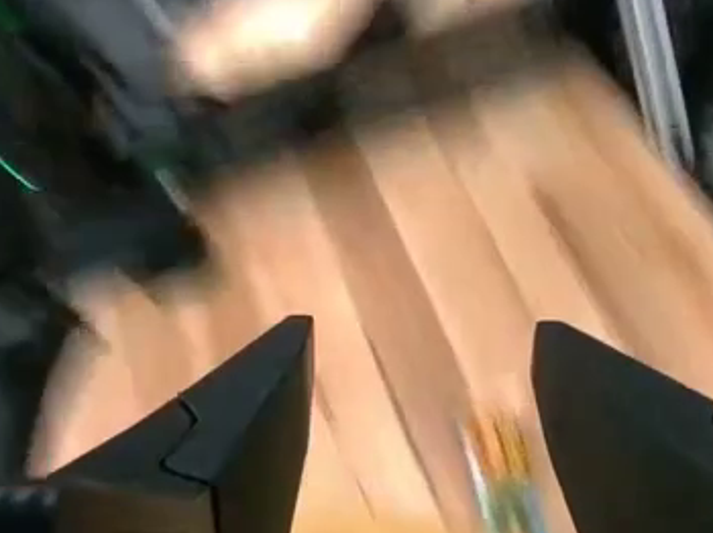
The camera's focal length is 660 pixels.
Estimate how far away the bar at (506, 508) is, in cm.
33.0
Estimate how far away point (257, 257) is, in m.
0.44
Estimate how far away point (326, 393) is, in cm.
38.3
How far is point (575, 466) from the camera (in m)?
0.09
